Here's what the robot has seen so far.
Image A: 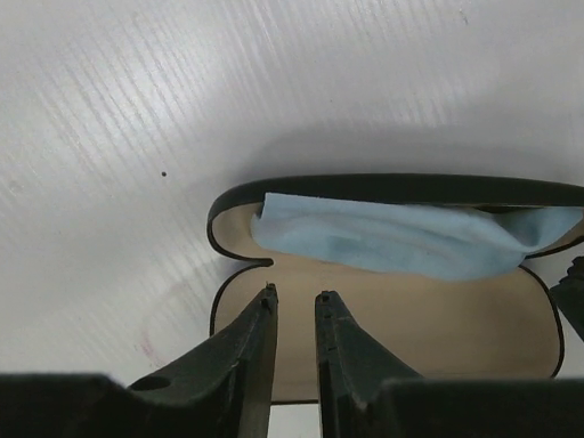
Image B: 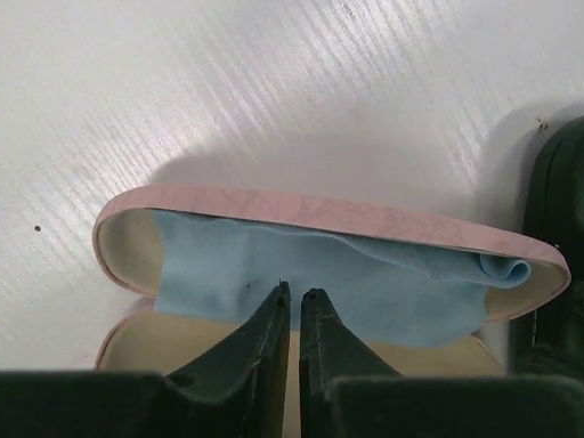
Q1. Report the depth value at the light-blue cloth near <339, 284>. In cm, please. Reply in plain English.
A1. The camera is 16.7 cm from the light-blue cloth near <339, 284>.

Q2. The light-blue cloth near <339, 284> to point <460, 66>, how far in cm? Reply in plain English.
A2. My estimate is 9.5 cm.

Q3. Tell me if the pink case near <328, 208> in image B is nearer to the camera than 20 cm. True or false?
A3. True.

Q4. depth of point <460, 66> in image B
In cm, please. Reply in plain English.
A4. It's roughly 16.9 cm from the lens.

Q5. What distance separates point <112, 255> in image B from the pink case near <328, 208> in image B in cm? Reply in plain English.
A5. About 7.3 cm.

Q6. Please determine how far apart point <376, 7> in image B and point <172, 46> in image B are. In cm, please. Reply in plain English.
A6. Around 7.3 cm.

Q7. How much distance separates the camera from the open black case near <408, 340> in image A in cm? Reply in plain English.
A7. About 19.5 cm.

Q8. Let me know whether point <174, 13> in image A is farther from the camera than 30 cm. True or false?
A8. False.

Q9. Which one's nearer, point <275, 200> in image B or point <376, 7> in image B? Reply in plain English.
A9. Should be point <275, 200> in image B.

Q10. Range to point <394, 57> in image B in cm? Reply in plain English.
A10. I'd say 16.6 cm.

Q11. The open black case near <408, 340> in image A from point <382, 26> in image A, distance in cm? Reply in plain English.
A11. Approximately 13.1 cm.

